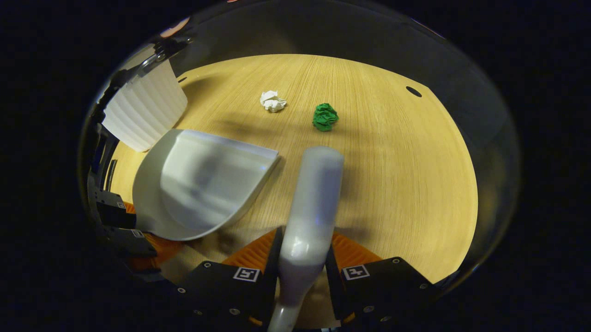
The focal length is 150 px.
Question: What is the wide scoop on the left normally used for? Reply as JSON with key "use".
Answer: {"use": "collecting swept-up debris"}

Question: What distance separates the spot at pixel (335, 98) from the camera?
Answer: 8.3 in.

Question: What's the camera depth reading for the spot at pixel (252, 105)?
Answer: The camera is 8.5 in from the spot at pixel (252, 105).

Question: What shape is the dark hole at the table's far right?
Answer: oval

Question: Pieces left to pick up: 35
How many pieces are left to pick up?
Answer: 35 pieces

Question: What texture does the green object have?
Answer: crumpled

